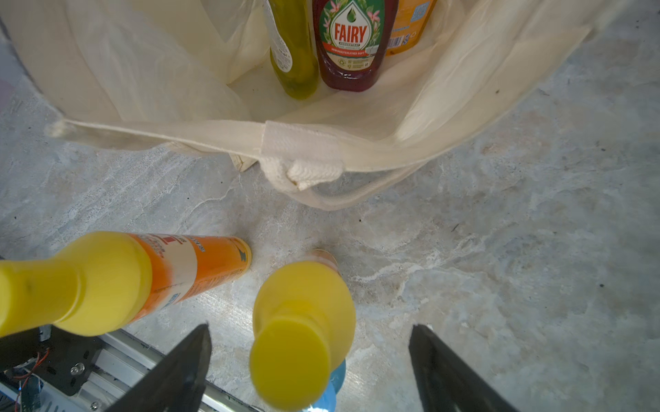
**Scanning this photo from bottom to top, which of the yellow-capped orange plastic bottle at (115, 276) or the yellow bottle at (294, 62) do you reach last?
[1] the yellow-capped orange plastic bottle
[2] the yellow bottle**
2

**If a waterline drawn on the image rose steadily from its bottom edge, which of the yellow bottle at (294, 62) or the yellow-capped orange plastic bottle at (115, 276) would it reach last?
[1] the yellow bottle
[2] the yellow-capped orange plastic bottle**
1

**If the yellow-capped orange plastic bottle at (115, 276) were turned to face toward the yellow bottle at (294, 62), which way would it face in the image, right or left?
[1] right
[2] left**
1

**To bring the yellow-capped orange plastic bottle at (115, 276) toward the yellow bottle at (294, 62), should the gripper drag it rightward in the image?
[1] no
[2] yes**
2

**If the camera fired its flash, would the yellow bottle at (294, 62) catch less of that light than the yellow-capped orange plastic bottle at (115, 276)?
[1] yes
[2] no**
1

